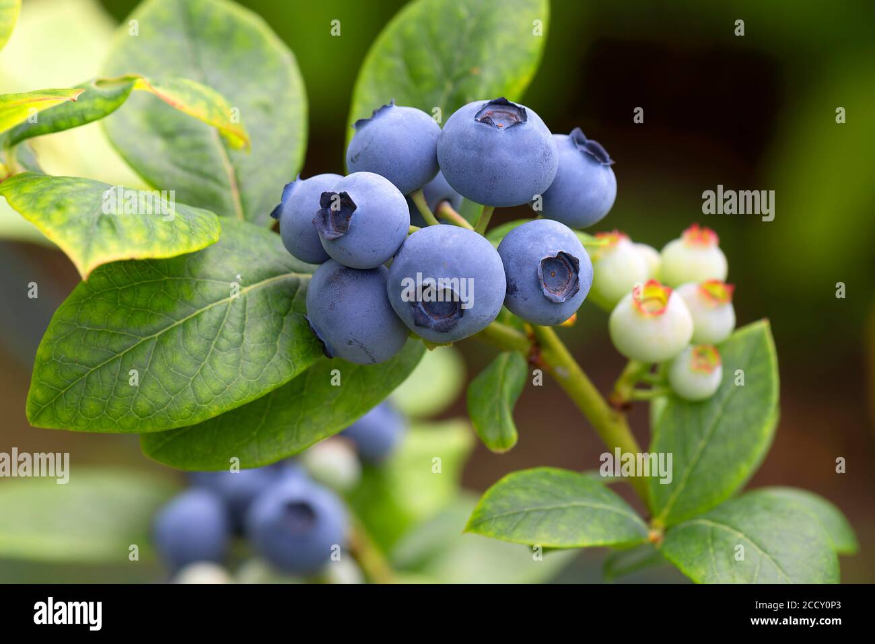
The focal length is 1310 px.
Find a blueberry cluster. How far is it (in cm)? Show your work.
Position in the image: (443, 256)
Endpoints: (315, 271), (612, 174)
Size in pixels = √((612 - 315)² + (271 - 174)²) = 312 px
True size ≈ 3.9 cm
Distance from the camera = focal length · true size / size in pixels = 1310 · 3.9 / 312 = 16.4 cm
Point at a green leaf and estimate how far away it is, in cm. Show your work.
Position in the image: (174, 338)
Endpoints: (27, 398), (308, 280)
Size in pixels = √((308 - 27)² + (398 - 280)²) = 305 px
True size ≈ 3.9 cm
Distance from the camera = focal length · true size / size in pixels = 1310 · 3.9 / 305 = 16.8 cm
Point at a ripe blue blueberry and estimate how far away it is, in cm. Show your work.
Position in the image: (497, 153)
Endpoints: (440, 136), (556, 169)
Size in pixels = √((556 - 440)² + (169 - 136)²) = 121 px
True size ≈ 1.5 cm
Distance from the camera = focal length · true size / size in pixels = 1310 · 1.5 / 121 = 16.2 cm
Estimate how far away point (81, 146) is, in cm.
27.2
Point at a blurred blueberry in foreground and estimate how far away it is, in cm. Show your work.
Position in the image: (297, 526)
Endpoints: (246, 522), (346, 529)
Size in pixels = √((346 - 246)² + (529 - 522)²) = 100 px
True size ≈ 1.9 cm
Distance from the camera = focal length · true size / size in pixels = 1310 · 1.9 / 100 = 24.9 cm
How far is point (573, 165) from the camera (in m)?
0.177
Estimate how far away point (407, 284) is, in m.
0.160
